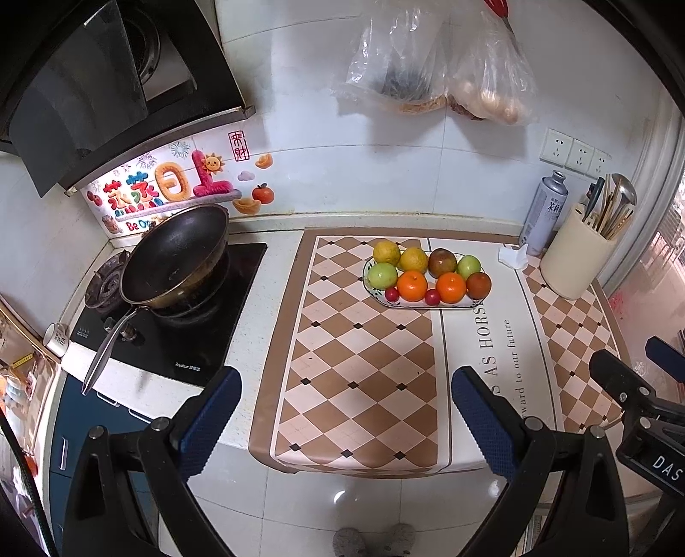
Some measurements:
Is it the case that point (432, 242) lies farther from the camera than point (261, 85)? Yes or no?

yes

Can you tell me which is farther away, point (311, 411) or point (350, 483)?

point (350, 483)

Point (156, 141) is how far from the camera?

16.1 in

distance from point (261, 85) to point (156, 141)?

10.6 in

I'm wondering how far point (184, 396) is from point (311, 411).

10.6 in

